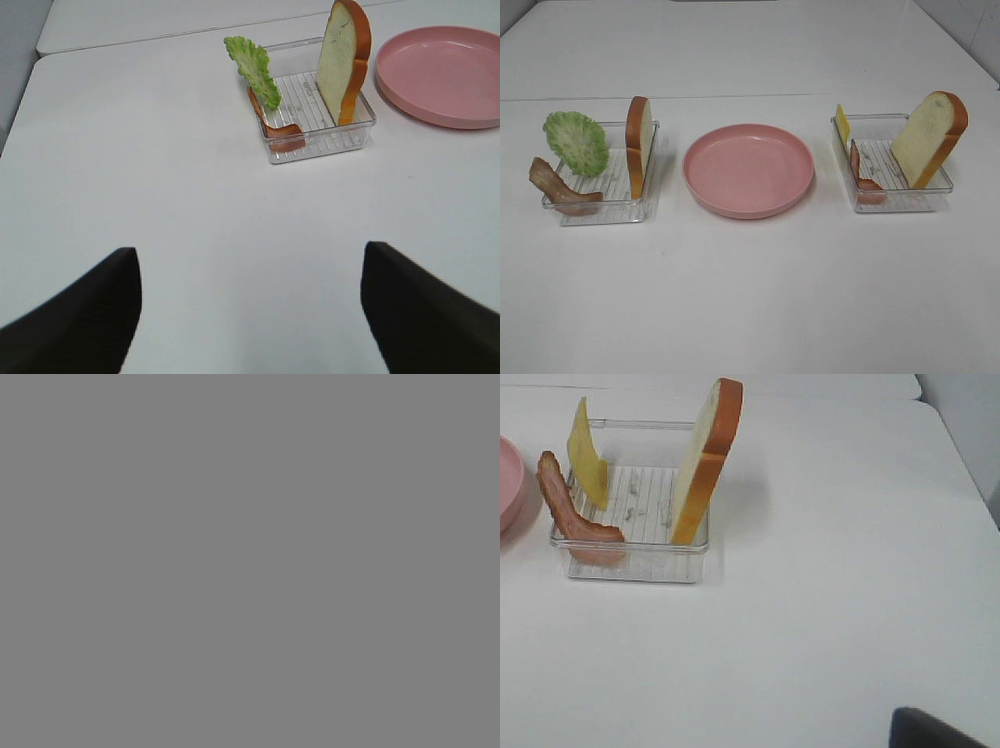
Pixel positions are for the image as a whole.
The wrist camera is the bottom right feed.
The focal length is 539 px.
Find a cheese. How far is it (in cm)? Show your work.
Pixel: (585, 455)
Edge pixels: (573, 419), (604, 510)
Span in pixels = sqrt((604 - 573)^2 + (510 - 419)^2) = 96 px
True span ≈ 8.9 cm
Depth = focal length * true span / span in pixels = 539 * 8.9 / 96 = 50.0 cm
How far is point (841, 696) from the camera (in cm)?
40.6
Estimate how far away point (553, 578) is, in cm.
48.3
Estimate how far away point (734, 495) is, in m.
0.56
